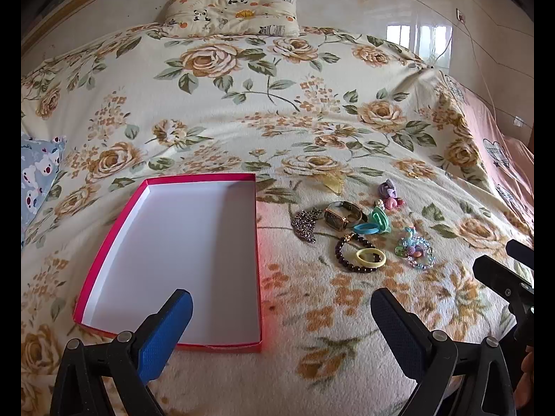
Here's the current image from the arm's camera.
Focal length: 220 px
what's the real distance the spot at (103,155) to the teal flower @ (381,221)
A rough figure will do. Estimated: 68 centimeters.
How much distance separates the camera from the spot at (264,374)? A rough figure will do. Its depth is about 15 centimeters.
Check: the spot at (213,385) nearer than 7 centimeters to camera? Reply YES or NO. NO
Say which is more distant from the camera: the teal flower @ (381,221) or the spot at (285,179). The spot at (285,179) is deeper.
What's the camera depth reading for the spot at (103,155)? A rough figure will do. The camera is 46 centimeters from the spot at (103,155).
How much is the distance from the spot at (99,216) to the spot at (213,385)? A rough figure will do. The distance is about 38 centimeters.
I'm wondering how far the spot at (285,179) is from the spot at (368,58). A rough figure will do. It's about 61 centimeters.
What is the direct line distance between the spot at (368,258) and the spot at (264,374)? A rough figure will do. They're about 18 centimeters apart.
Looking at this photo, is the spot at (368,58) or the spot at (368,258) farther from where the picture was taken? The more distant is the spot at (368,58).
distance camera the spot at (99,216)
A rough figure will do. I'd say 32 centimeters.
